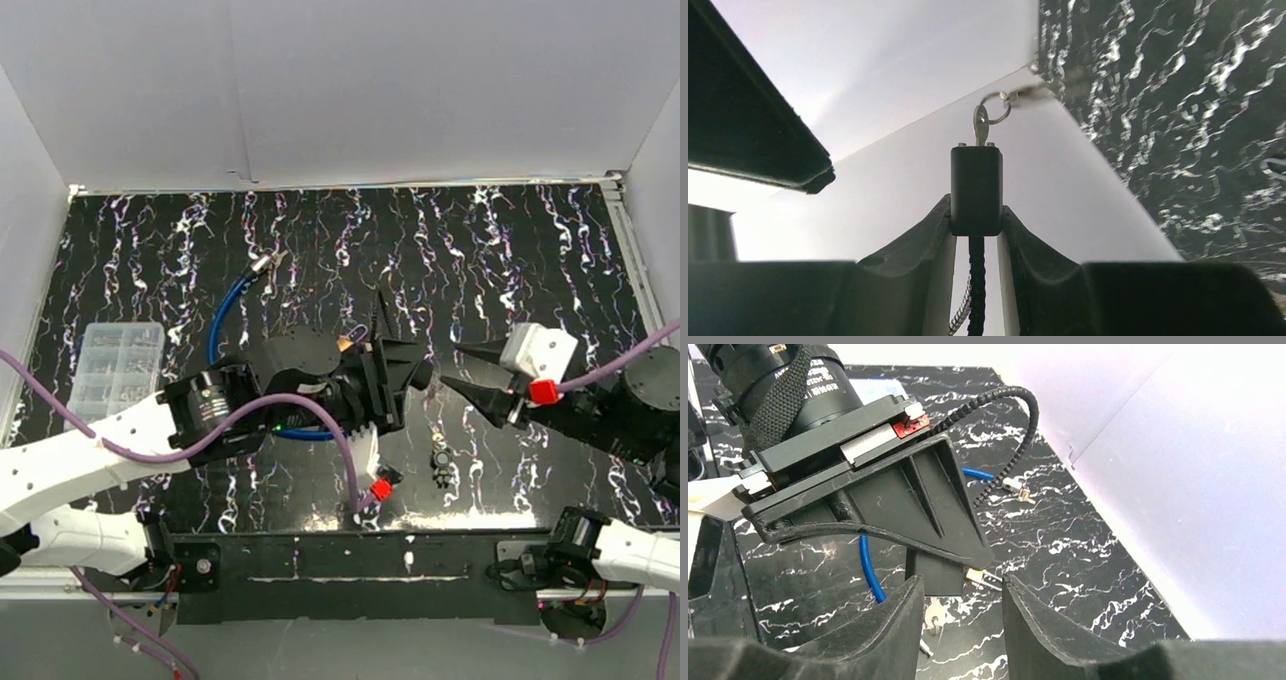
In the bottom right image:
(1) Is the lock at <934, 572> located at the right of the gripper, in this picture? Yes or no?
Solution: no
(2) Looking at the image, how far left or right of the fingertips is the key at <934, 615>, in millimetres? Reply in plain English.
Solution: The off-center distance of the key at <934, 615> from the gripper centerline is 43mm to the left.
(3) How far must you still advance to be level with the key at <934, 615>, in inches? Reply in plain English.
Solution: The forward distance from the fingertips along the tool axis to the key at <934, 615> is 6.4in.
